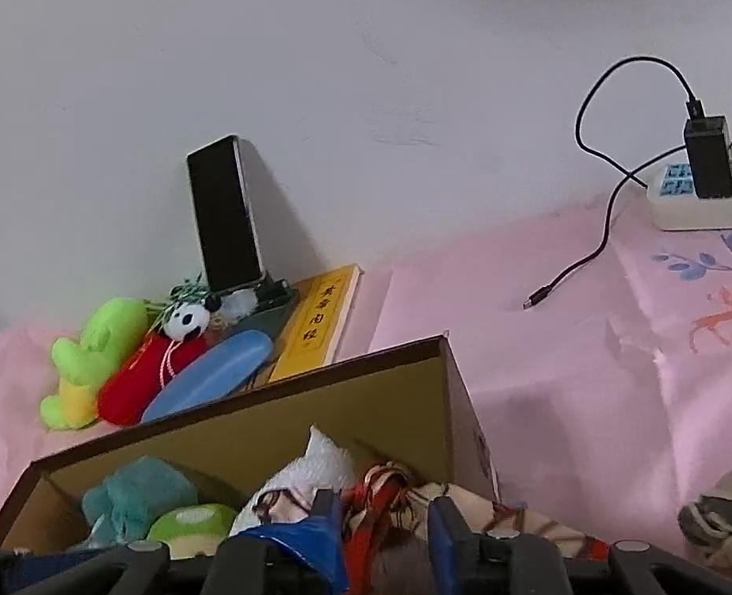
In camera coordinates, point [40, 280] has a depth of 78.6 centimetres.
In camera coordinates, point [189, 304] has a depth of 64.8 centimetres.
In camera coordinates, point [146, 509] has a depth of 32.9 centimetres.
